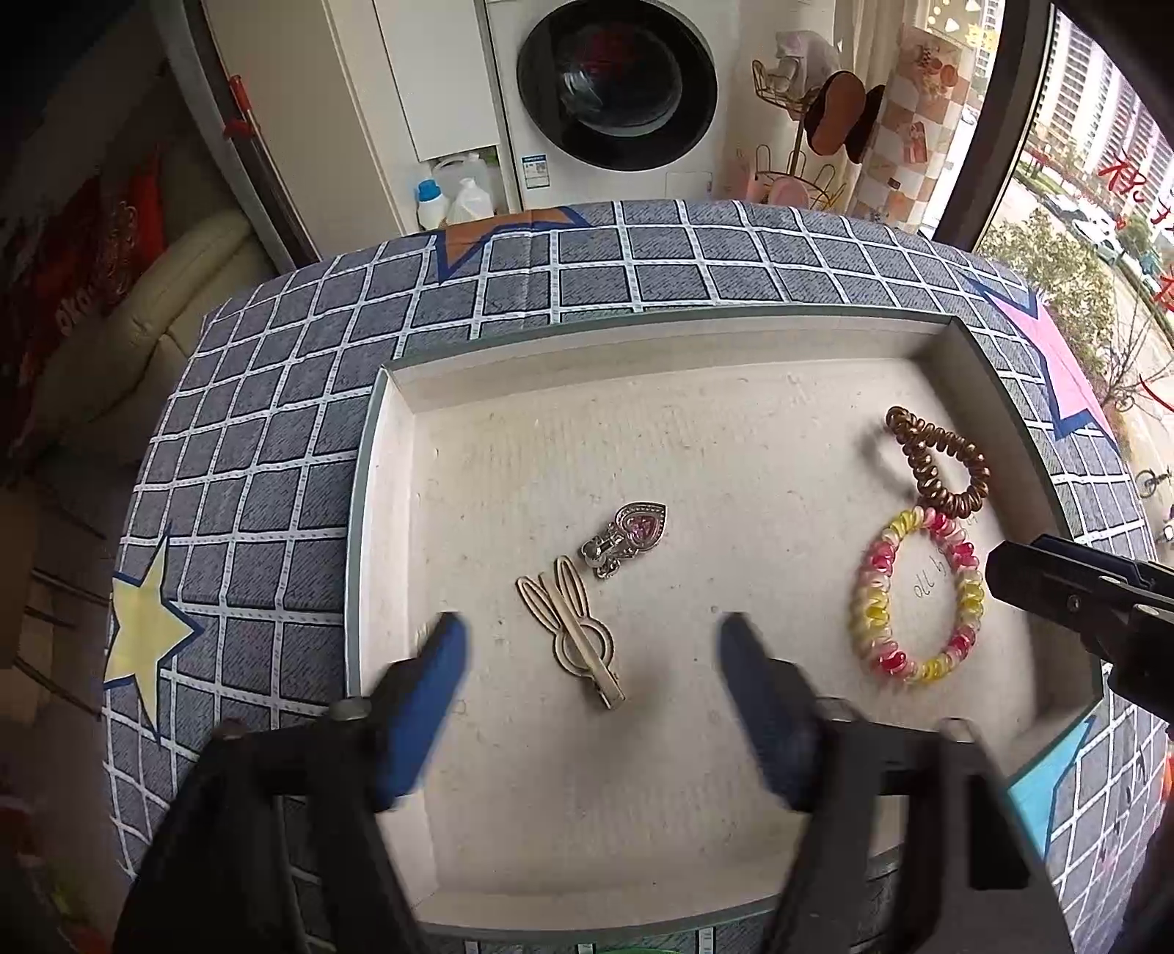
Query: Compute the depth of the pink stone in camera coordinates. Tell me briefly.
Result: Estimated at 6 inches.
Query: How far from the camera would you say the flat pale-gold rabbit-shaped hair clip is? Tell me briefly.
Result: The camera is 6 inches from the flat pale-gold rabbit-shaped hair clip.
Query: Does the pink stone have a width larger than 2 inches? (yes/no)
Result: No
